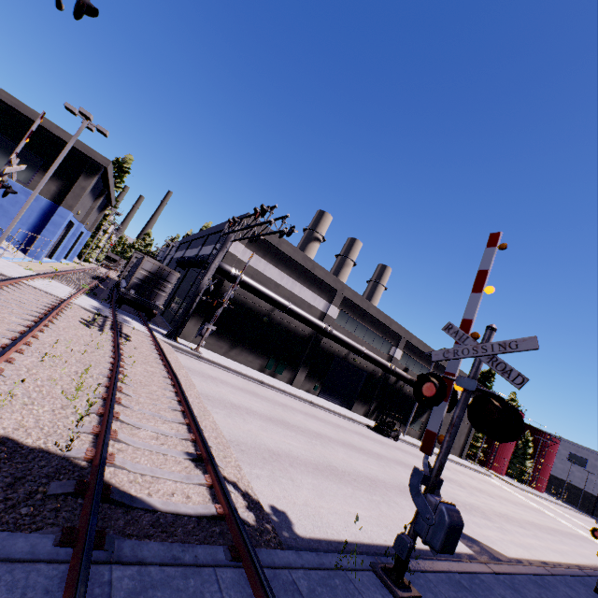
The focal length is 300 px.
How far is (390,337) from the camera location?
33625 millimetres

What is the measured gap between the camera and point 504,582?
787 centimetres

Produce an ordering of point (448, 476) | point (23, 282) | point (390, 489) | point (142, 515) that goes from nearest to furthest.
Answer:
point (142, 515) → point (390, 489) → point (23, 282) → point (448, 476)

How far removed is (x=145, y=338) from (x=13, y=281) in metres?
5.97

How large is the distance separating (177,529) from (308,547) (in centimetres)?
279

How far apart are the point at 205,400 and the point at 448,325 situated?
894 cm

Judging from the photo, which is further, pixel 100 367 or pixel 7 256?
pixel 7 256

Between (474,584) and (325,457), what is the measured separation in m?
5.83

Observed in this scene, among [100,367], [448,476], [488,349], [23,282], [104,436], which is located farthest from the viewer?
[448,476]

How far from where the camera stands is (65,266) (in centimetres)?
3316

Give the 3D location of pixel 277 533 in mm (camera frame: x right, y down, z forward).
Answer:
(-404, 4305, 5500)

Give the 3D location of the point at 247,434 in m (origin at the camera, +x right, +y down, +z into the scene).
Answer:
(-1.75, 4.54, 10.06)

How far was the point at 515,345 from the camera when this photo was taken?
559 centimetres

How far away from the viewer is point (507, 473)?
6544 cm

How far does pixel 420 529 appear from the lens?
5238 millimetres

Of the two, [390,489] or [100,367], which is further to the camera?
[390,489]

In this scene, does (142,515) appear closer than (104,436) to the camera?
Yes

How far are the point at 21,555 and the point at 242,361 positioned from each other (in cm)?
2226

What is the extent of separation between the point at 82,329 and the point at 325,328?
18.6 meters

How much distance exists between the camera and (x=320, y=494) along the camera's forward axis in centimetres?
825

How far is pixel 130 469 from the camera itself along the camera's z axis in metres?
4.94

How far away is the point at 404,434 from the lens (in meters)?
33.3

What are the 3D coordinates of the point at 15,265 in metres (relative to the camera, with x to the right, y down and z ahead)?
(-16.66, -1.95, 17.56)
